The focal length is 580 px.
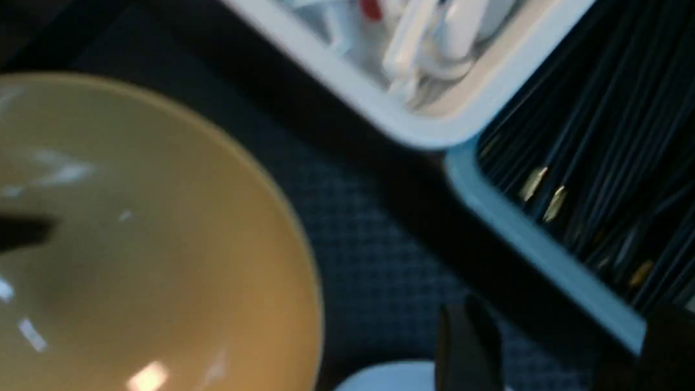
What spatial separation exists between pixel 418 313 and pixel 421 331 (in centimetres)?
1.1

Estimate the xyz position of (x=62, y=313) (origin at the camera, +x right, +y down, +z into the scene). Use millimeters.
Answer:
(-156, 65, 323)

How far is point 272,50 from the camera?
0.35 metres

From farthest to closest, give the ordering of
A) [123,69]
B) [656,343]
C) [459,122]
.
[123,69] > [459,122] > [656,343]

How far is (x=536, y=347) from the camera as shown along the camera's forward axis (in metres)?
0.37

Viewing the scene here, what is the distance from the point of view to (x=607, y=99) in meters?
0.37

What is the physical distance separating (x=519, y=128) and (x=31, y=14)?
11.17 inches

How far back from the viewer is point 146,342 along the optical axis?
0.33 metres

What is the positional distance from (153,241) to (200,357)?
0.231 ft

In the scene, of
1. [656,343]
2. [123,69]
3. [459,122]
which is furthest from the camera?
[123,69]

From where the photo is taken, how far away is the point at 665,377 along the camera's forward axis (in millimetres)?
102

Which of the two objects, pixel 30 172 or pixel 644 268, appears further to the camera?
pixel 644 268

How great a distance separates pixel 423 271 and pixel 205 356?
0.455 ft

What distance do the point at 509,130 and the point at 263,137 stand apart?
150 millimetres

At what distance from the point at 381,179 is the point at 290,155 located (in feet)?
0.19

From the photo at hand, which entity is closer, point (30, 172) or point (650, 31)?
point (30, 172)

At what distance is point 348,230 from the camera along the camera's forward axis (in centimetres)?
35.6

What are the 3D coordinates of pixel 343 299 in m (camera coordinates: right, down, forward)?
(-0.003, 0.063, 0.353)

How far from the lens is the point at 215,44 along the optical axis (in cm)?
34.7

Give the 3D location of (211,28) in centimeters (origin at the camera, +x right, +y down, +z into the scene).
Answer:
(-8.0, -9.9, 34.7)

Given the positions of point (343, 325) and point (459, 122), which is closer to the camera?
point (459, 122)

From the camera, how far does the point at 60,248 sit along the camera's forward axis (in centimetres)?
32.1

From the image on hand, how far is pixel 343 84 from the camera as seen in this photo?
26.8 cm
